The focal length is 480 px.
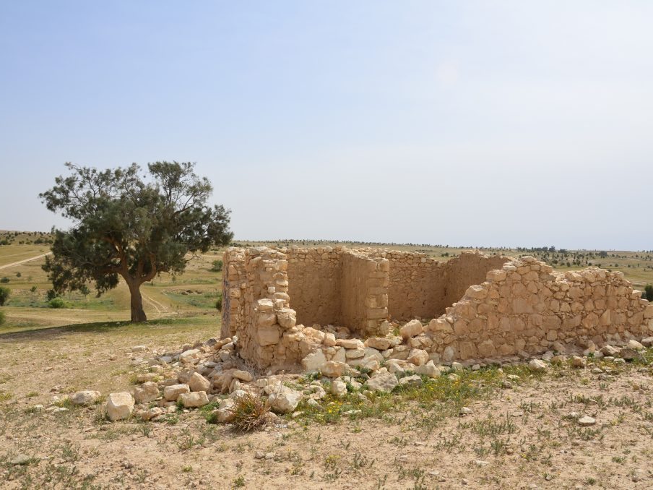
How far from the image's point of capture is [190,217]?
22.9 meters

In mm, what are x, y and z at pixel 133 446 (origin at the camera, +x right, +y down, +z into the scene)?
(-2236, 2352, 5617)

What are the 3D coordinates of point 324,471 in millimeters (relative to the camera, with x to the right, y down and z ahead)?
(-16, 2245, 4724)

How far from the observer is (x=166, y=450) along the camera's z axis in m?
5.47

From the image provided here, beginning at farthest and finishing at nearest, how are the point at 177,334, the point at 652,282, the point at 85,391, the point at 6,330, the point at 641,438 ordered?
the point at 652,282, the point at 6,330, the point at 177,334, the point at 85,391, the point at 641,438

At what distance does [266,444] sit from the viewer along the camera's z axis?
5.41 metres

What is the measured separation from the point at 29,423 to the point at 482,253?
10.6m

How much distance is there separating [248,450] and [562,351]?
605 cm

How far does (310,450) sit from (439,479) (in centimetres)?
143

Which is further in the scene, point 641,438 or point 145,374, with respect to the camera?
point 145,374

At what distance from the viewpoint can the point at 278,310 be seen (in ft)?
27.1

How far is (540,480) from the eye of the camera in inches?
171

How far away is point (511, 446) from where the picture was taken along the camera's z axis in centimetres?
502

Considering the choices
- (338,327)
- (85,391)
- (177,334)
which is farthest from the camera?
(177,334)

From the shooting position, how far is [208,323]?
66.5ft

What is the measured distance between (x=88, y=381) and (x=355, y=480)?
21.4ft

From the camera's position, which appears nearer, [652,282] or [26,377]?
[26,377]

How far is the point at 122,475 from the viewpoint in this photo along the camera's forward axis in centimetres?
490

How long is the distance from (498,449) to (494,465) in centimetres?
30

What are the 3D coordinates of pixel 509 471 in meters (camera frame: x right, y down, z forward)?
(1.76, 2.18, 4.53)

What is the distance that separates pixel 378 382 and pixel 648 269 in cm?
6034

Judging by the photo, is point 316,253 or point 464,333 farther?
point 316,253

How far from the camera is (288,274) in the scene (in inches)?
473
